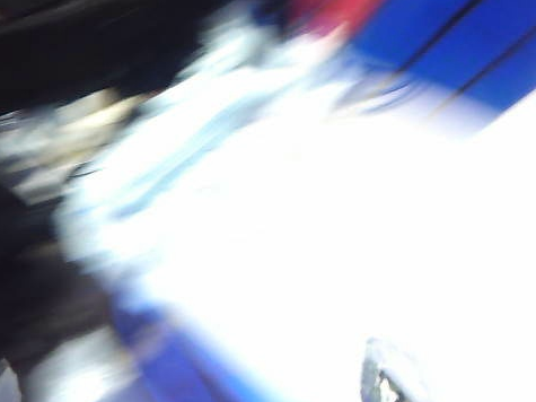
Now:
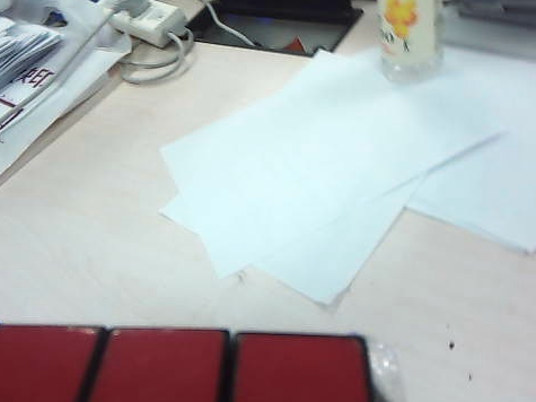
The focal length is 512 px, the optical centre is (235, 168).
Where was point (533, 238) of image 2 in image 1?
out of view
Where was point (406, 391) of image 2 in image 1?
out of view
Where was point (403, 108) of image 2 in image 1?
out of view
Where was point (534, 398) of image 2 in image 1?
out of view
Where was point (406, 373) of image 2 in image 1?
out of view
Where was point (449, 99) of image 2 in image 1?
out of view
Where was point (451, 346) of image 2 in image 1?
out of view
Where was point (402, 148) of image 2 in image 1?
out of view
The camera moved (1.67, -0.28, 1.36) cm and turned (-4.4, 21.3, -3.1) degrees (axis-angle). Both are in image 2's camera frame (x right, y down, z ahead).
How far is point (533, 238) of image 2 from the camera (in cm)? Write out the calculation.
Same point in image 1: out of view, so can't triangulate
Depth ≈ 39.9 cm
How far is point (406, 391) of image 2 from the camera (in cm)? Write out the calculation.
Same point in image 1: out of view, so can't triangulate
Depth ≈ 34.7 cm
